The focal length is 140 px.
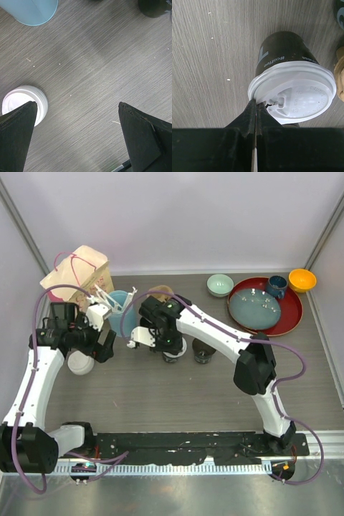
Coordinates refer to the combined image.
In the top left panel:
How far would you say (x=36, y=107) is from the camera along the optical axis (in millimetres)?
145

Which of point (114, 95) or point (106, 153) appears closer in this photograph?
point (114, 95)

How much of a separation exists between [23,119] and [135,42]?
28.0cm

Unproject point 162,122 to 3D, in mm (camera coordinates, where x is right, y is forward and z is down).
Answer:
(49, 92, 23)

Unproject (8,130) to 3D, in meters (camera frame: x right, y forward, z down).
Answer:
(-0.049, 0.087, 0.028)

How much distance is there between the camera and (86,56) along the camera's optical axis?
0.999ft

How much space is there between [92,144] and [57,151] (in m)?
0.087

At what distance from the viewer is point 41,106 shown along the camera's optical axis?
27.9cm

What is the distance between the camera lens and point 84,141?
1.095ft

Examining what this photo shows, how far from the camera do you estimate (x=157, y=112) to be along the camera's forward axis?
0.335 m

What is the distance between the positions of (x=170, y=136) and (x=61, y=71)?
26.3cm

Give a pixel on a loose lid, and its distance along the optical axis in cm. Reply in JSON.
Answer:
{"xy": [15, 102], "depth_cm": 27.4}

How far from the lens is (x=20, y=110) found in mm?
109

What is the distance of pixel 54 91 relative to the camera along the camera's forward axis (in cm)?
31.1

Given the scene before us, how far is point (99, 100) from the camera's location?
32.1 centimetres

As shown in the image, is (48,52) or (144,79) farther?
(144,79)

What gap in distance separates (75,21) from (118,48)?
4.21 inches

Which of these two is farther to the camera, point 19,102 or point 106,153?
point 106,153
